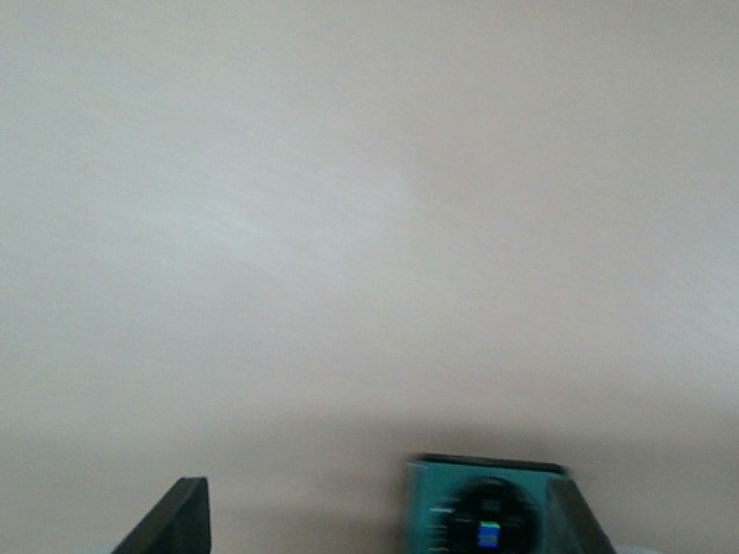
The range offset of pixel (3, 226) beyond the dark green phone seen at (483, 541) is 5 centimeters.
